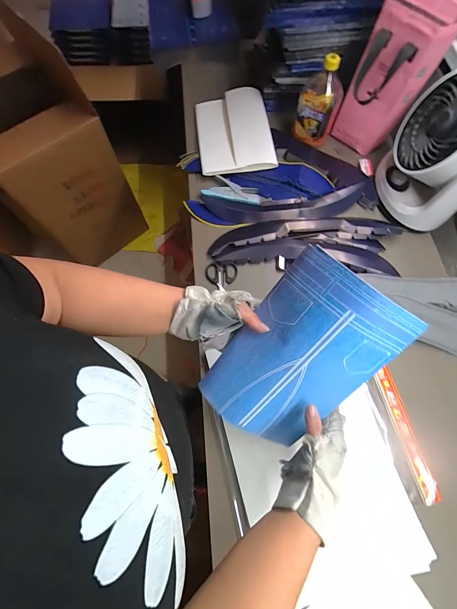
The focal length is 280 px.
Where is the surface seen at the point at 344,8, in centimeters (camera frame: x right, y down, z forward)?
(27.2, -69.5, 64.4)

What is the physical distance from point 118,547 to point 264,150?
115.3cm

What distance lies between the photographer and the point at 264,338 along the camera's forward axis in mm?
387

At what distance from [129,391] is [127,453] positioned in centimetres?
4.3

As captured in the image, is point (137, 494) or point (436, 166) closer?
point (137, 494)

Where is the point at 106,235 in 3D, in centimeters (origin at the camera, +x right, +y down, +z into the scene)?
(-61.2, -34.5, 137.5)

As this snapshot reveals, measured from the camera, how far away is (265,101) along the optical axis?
0.866m

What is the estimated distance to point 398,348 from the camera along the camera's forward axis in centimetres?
35.9

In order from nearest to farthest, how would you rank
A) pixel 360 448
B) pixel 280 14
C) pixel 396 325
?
1. pixel 396 325
2. pixel 360 448
3. pixel 280 14

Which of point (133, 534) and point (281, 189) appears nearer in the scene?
point (133, 534)

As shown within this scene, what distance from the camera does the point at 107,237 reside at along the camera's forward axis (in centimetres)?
138.6

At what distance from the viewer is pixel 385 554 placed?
46.0cm

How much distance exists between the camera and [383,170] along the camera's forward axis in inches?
28.72

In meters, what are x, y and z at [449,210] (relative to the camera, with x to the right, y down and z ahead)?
(0.506, -0.215, 0.631)

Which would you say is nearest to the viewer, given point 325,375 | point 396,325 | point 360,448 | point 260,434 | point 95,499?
point 95,499

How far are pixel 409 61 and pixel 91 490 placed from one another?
882 millimetres

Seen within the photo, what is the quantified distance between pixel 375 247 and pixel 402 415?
1.272 feet

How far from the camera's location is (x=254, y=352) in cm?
39.3

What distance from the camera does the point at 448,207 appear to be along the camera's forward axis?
623mm

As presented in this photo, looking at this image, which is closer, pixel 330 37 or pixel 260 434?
pixel 260 434

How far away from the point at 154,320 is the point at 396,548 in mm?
550

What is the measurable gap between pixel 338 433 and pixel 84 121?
4.010 ft

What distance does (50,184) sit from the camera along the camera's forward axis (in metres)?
1.064
